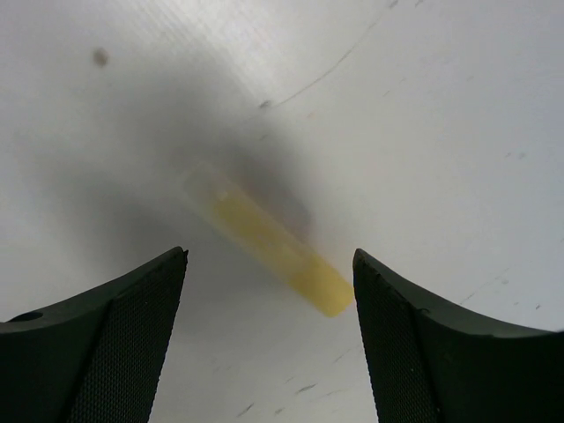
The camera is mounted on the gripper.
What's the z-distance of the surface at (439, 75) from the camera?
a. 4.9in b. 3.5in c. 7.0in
c
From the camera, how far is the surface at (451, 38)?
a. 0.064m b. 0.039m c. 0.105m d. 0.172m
d
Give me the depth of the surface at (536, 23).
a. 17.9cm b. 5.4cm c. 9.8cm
a
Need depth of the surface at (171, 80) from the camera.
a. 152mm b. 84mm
a
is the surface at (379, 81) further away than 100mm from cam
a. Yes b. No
a
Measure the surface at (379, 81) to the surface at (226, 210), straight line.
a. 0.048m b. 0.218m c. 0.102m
c
